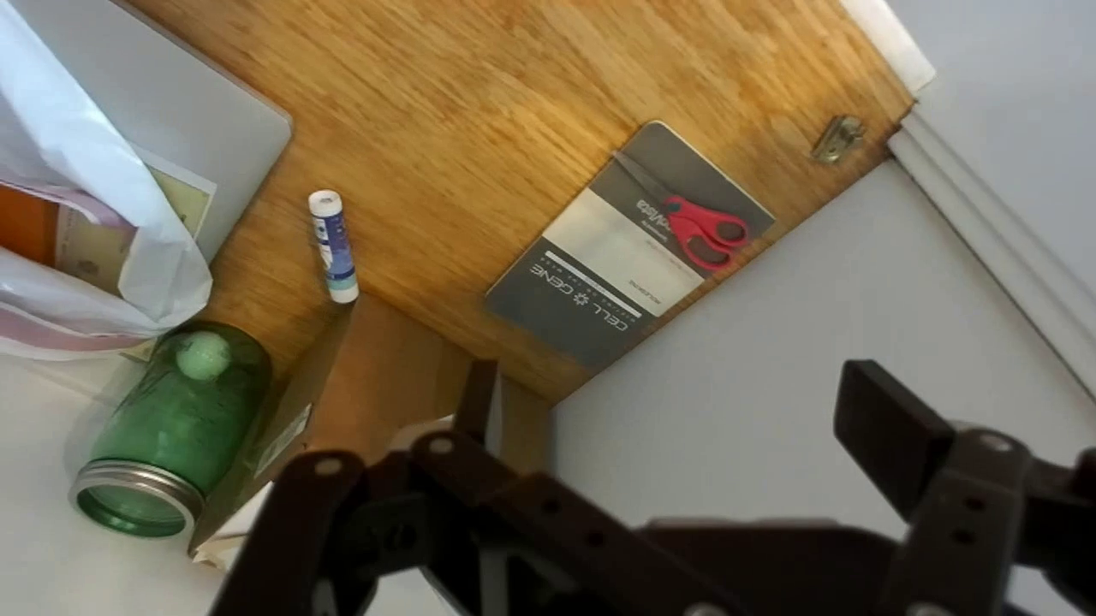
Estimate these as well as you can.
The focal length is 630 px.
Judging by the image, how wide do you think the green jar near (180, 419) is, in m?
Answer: 0.094 m
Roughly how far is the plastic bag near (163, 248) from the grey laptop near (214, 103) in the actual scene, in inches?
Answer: 4.5 in
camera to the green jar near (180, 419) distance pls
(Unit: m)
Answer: 0.490 m
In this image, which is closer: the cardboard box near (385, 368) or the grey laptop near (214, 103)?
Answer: the grey laptop
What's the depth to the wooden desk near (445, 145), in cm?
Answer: 44.8 cm
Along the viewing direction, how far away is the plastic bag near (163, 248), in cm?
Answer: 45.0 cm
